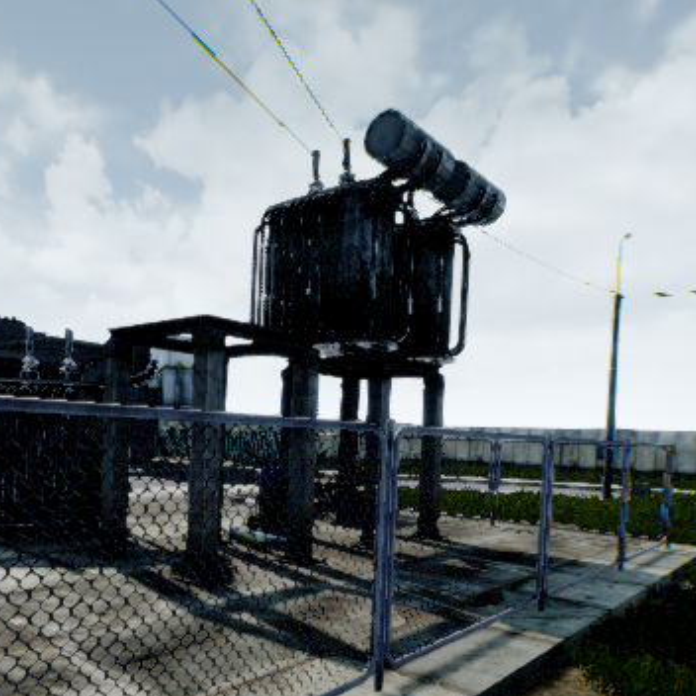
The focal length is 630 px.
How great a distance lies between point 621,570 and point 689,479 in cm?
3870

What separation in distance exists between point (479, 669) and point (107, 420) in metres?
6.70

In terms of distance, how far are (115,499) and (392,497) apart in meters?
5.98

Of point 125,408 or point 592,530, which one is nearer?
point 125,408

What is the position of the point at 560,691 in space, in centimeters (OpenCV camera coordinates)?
(194, 315, 567)

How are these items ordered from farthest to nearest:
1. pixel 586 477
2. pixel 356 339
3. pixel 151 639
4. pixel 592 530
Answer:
pixel 586 477, pixel 592 530, pixel 356 339, pixel 151 639

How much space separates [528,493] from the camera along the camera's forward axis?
967 inches

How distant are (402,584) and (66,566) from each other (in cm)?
494

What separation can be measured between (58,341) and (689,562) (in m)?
31.7

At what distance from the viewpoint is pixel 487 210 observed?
560 inches

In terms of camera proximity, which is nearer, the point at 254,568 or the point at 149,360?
the point at 254,568

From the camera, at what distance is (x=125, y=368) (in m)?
9.80

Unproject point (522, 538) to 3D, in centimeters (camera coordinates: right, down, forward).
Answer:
(380, 427, 1412)

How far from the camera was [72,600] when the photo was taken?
22.2 feet

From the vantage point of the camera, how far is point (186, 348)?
1106cm

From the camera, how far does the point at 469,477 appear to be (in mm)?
38777

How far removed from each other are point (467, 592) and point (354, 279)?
584cm

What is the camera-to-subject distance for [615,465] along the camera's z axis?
157 feet

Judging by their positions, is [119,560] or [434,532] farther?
[434,532]

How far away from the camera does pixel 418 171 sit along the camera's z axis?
12101 millimetres

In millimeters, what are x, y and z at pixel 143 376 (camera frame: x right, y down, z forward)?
(-4051, 579, 12127)

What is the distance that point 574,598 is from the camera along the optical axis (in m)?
8.70

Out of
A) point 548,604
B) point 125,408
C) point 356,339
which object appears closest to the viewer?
point 125,408
